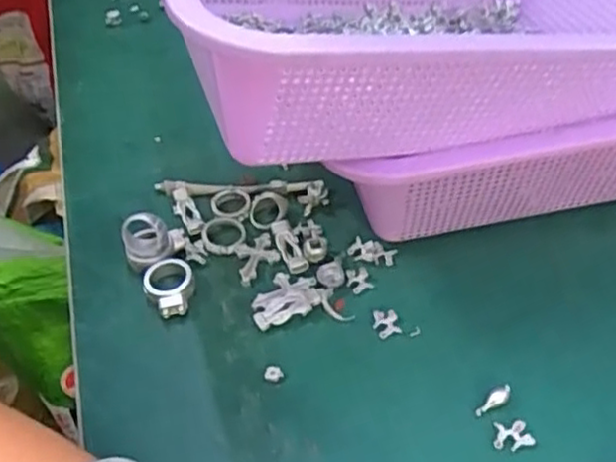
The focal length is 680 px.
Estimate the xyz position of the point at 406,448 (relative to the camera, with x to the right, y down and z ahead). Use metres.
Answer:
(0.042, 0.094, 0.297)

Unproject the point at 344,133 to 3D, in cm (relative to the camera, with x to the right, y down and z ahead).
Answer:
(1.5, -4.0, 27.7)

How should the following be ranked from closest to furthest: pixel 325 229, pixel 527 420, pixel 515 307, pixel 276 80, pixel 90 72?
pixel 276 80
pixel 527 420
pixel 515 307
pixel 325 229
pixel 90 72

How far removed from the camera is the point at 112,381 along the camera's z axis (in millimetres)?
330

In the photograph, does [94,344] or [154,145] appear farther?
[154,145]

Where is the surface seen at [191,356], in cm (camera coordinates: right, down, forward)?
(-5.7, 6.2, 33.5)

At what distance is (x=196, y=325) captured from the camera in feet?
1.143

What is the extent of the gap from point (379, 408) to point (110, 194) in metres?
0.216

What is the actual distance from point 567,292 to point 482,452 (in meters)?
0.101

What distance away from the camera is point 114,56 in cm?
53.1

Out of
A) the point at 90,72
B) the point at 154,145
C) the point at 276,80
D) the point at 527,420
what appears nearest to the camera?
the point at 276,80

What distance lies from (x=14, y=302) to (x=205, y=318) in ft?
0.775

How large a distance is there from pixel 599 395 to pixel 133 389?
213 millimetres

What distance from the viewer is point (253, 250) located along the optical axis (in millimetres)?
374

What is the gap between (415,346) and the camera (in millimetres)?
331

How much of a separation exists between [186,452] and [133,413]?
34 mm

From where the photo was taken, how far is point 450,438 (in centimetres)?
29.7

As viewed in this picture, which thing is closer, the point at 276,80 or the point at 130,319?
the point at 276,80

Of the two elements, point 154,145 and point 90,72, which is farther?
point 90,72

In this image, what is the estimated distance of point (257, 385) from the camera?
12.59 inches

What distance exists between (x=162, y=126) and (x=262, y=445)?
23.6 cm

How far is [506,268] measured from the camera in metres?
0.357

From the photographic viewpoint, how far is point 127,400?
32.1 centimetres
